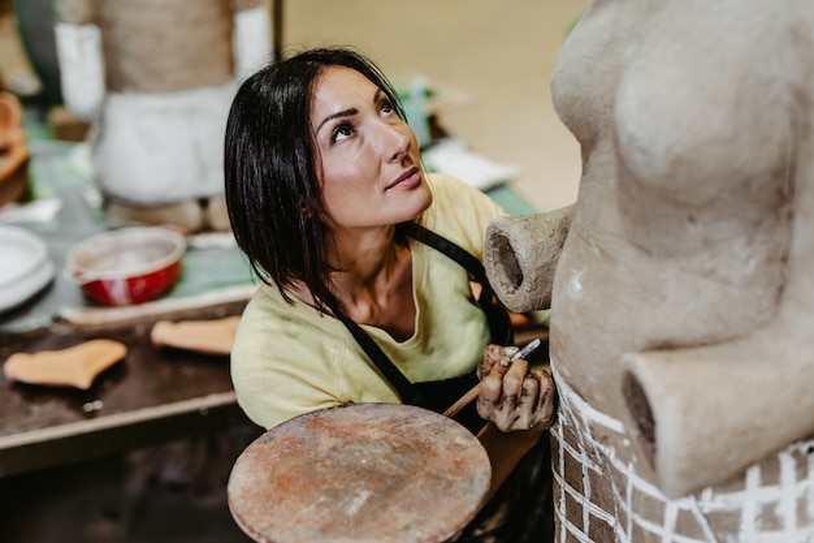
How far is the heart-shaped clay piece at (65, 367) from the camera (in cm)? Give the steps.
Opposite edges: (4, 374), (127, 352)
Real span ≈ 27.6 cm
Span in pixels = sqrt((127 - 4)^2 + (374 - 352)^2) = 125 px
Focal length ≈ 880 px
Depth = focal length * real span / span in pixels = 880 * 27.6 / 125 = 194.3 cm
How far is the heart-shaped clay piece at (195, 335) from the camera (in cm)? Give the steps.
Opposite edges: (150, 335), (235, 335)
Real span ≈ 19.8 cm
Span in pixels = 235 - 150 = 85 px
Depth = focal length * real span / span in pixels = 880 * 19.8 / 85 = 205.0 cm
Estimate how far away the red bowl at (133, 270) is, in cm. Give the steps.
Opposite edges: (68, 267), (184, 254)
Real span ≈ 31.1 cm
Span in pixels = sqrt((184 - 68)^2 + (267 - 254)^2) = 117 px
Depth = focal length * real span / span in pixels = 880 * 31.1 / 117 = 233.9 cm
